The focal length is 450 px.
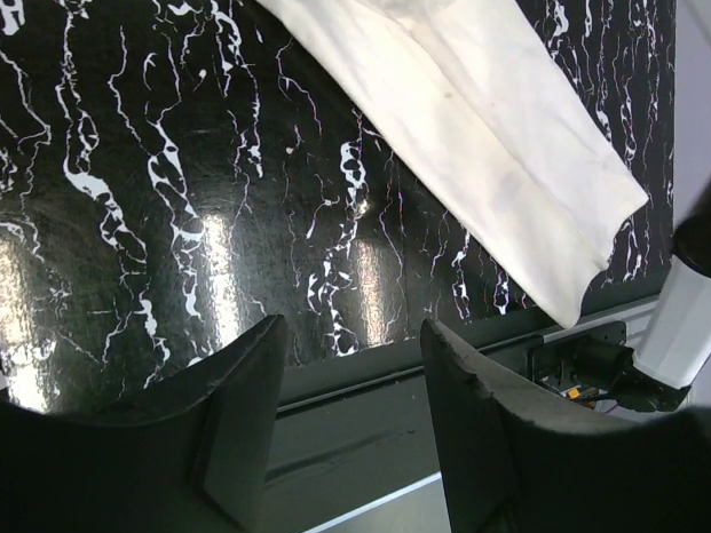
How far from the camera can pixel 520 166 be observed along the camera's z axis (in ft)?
1.681

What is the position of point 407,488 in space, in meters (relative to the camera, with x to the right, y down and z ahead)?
(0.056, 0.243, 0.483)

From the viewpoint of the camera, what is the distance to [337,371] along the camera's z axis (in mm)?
435

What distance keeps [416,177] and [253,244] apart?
0.182 metres

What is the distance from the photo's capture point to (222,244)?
373 millimetres

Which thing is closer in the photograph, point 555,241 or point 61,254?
point 61,254

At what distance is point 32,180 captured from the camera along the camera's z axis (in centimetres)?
30.8

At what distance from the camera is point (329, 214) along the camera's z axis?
1.364 feet

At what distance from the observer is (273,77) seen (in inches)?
14.97

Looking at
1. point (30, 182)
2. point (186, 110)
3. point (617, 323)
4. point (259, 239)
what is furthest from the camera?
point (617, 323)

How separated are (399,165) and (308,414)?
25.8 centimetres

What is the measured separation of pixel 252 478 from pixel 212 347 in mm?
285

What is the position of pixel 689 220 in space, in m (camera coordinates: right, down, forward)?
(0.227, -0.032, 0.298)

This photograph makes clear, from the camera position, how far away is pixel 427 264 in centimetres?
47.4

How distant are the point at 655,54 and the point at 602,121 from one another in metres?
0.157

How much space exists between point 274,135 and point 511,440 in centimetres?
36.1

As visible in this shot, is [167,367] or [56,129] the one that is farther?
[167,367]

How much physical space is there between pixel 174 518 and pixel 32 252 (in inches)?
12.48

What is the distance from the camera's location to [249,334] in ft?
0.399

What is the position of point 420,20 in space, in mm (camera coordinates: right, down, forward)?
(62, -234, 421)

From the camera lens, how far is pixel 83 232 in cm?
32.4

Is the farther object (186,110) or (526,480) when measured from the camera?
(186,110)

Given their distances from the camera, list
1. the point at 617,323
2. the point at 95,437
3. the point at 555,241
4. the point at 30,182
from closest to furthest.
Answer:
the point at 95,437, the point at 30,182, the point at 555,241, the point at 617,323
